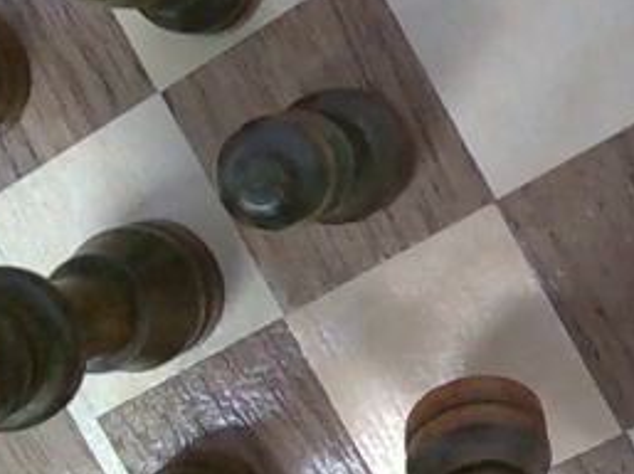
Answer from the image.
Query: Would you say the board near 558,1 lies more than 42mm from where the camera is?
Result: Yes
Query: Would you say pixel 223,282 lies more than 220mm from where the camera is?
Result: No
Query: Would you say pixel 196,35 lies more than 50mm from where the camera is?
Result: Yes
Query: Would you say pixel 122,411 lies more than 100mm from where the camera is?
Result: Yes
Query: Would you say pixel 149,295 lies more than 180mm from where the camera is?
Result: No
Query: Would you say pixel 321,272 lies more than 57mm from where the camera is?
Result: Yes
